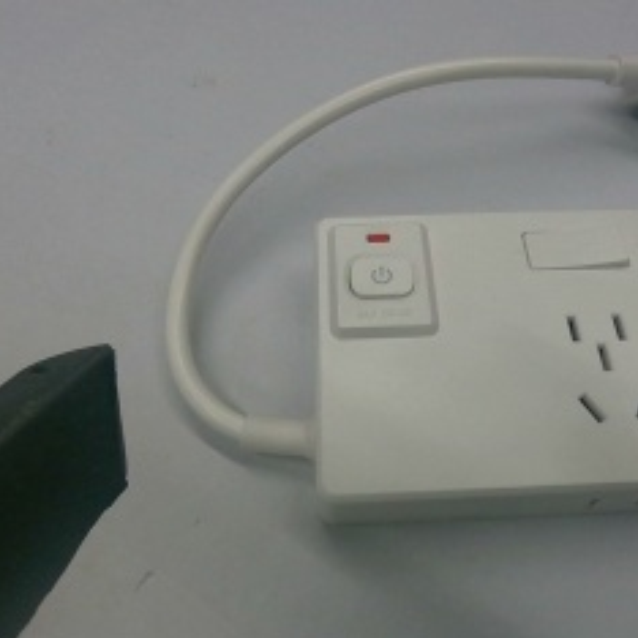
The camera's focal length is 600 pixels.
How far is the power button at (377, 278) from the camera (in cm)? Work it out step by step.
Real size ~ 1.8 cm
Opposite edges: (350, 278), (413, 278)
Apparent size = 413 - 350 = 63 px
Distance = focal length * real size / apparent size = 600 * 1.8 / 63 = 17.1 cm
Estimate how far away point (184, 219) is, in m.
0.213
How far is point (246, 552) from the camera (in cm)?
15.6
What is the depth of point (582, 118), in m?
0.241
